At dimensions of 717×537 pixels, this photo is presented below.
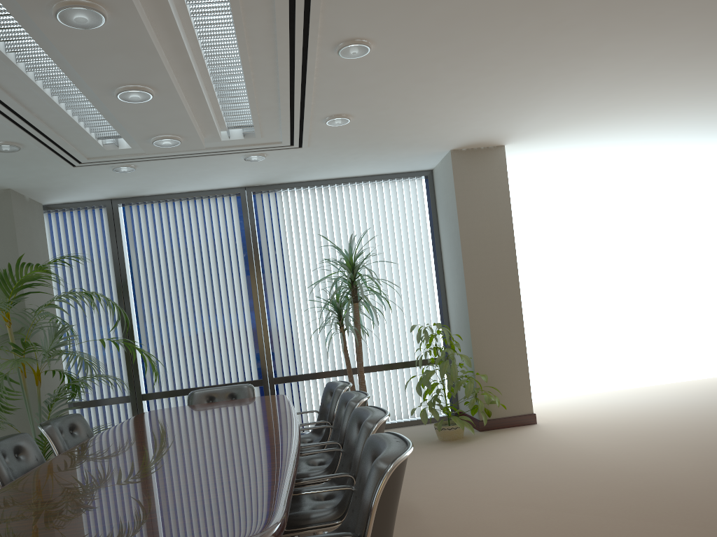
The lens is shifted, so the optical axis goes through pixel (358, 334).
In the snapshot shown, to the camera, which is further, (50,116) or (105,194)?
(105,194)

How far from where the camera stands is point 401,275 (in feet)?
24.7

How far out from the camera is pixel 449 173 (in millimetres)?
6712

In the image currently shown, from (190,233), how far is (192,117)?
9.98ft

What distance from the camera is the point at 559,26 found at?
12.6ft

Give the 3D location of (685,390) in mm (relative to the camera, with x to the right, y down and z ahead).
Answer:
(4089, 707, 7730)

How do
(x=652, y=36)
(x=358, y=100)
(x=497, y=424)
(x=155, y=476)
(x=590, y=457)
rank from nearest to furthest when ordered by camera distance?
1. (x=155, y=476)
2. (x=652, y=36)
3. (x=358, y=100)
4. (x=590, y=457)
5. (x=497, y=424)

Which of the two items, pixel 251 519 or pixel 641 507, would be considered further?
pixel 641 507

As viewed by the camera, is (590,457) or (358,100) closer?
(358,100)

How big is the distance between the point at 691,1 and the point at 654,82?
1.48 metres

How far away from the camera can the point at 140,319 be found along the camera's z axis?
7.21 meters

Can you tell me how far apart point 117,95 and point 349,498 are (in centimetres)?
266

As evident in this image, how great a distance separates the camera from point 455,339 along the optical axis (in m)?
7.29

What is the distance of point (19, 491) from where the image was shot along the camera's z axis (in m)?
2.87

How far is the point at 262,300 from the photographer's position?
23.7ft

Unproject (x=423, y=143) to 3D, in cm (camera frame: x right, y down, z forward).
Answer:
(66, -192, 622)

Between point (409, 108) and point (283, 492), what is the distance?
3.74 m

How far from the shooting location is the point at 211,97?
4.36 metres

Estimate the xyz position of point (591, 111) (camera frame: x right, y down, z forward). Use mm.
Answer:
(2174, -2081, 5766)

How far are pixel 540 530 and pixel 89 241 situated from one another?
5.91 meters

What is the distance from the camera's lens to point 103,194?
22.2 feet

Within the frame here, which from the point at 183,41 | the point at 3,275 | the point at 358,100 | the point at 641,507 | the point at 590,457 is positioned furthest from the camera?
the point at 3,275

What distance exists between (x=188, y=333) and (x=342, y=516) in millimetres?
4666
